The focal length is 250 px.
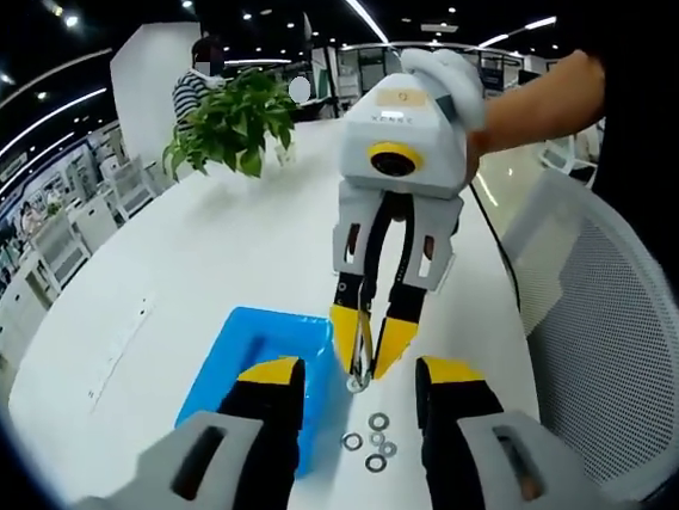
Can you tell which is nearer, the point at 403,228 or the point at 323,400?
the point at 323,400

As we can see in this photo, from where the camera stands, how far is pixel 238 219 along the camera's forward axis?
22.02 inches

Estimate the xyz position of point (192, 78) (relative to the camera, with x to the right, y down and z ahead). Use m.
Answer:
(-0.831, -0.944, 0.949)

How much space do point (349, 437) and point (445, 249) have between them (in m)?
0.19

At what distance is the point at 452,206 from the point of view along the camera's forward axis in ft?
0.48

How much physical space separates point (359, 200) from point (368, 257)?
0.128 feet

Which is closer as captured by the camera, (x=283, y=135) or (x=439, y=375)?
(x=439, y=375)

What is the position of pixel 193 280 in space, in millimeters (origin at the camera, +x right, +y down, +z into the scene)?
(-266, 47, 403)

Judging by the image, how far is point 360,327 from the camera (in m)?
0.16

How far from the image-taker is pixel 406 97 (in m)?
0.10

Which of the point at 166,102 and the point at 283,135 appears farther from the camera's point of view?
the point at 166,102

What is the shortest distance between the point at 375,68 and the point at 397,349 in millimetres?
6411

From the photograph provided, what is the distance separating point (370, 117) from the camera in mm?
101

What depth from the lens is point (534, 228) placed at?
0.990 ft

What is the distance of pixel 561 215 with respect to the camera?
0.813 ft

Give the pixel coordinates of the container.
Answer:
(255, 358)

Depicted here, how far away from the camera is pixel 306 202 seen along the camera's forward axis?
57.3cm

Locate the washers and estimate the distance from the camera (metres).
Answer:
[372,442], 0.183 metres

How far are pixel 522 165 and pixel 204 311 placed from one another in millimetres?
3802
